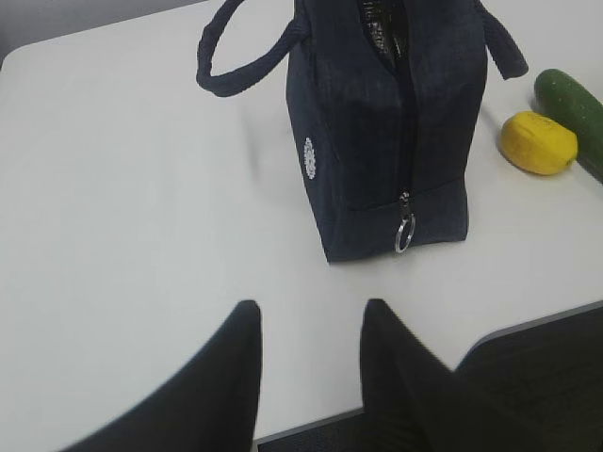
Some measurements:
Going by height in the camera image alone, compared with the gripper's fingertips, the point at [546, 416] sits lower.
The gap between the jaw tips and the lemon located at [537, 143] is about 40.4 cm.
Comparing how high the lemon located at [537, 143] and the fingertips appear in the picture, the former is higher.
